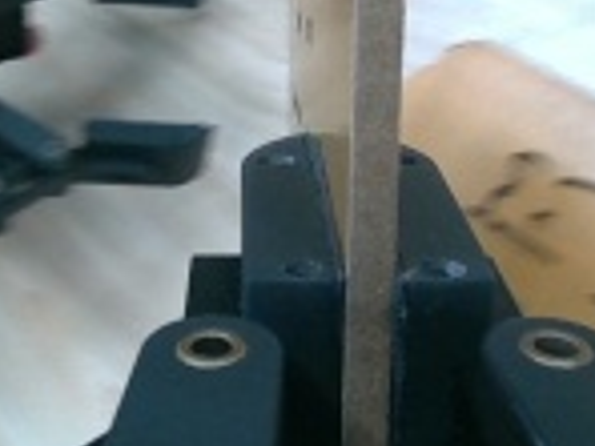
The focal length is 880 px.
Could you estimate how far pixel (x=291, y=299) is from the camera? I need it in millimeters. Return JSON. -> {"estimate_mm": 81}
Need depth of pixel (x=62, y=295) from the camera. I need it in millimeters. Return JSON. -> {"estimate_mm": 331}
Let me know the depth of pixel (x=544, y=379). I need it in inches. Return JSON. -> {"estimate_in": 2.8}
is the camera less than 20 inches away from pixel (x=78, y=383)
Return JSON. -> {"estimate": true}
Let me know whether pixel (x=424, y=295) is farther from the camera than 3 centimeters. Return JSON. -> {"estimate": true}
